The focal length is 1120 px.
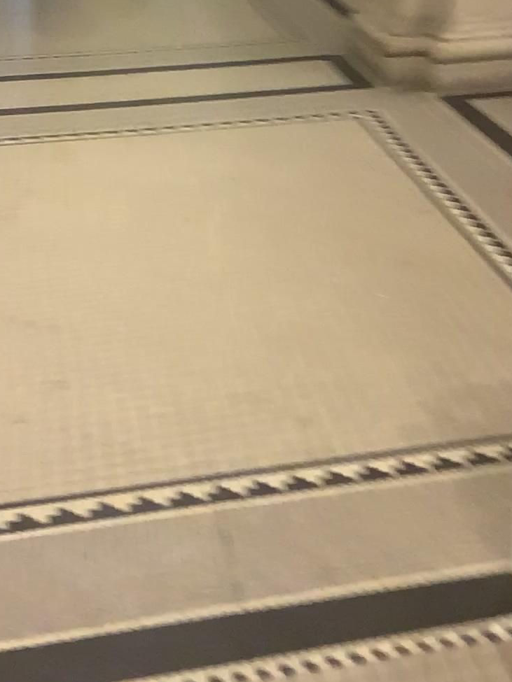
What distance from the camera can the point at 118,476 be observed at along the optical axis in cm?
242

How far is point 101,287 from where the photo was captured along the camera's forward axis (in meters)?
3.27

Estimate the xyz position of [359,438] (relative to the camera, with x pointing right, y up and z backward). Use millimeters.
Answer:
(232, -219, -2523)

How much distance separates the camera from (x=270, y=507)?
90.5 inches

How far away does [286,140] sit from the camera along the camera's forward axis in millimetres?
4444

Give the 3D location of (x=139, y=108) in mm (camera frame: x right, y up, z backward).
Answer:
(-519, 1028, -4889)

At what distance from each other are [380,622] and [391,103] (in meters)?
3.26

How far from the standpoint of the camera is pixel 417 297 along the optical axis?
10.3ft

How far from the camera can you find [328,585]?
2082 millimetres

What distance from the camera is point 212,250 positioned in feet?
11.4

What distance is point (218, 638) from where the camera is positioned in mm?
1978

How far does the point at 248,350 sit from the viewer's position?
2.90 m

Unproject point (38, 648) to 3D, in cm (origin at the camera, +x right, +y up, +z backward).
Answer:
(-37, -52, -197)
